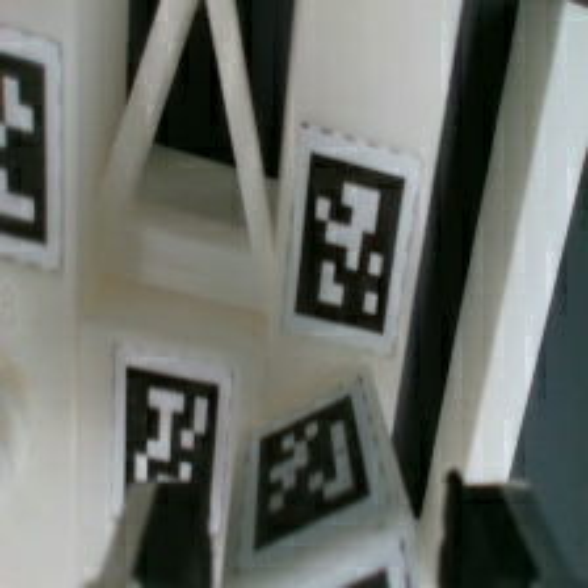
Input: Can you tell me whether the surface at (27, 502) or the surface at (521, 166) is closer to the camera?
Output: surface at (27, 502)
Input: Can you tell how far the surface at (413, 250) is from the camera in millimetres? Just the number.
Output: 87
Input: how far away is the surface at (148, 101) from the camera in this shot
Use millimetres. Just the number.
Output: 85
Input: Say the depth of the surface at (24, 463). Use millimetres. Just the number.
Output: 91
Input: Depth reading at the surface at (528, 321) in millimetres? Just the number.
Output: 168
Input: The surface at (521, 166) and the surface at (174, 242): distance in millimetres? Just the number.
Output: 132
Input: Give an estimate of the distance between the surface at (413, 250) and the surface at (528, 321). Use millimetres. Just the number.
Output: 108
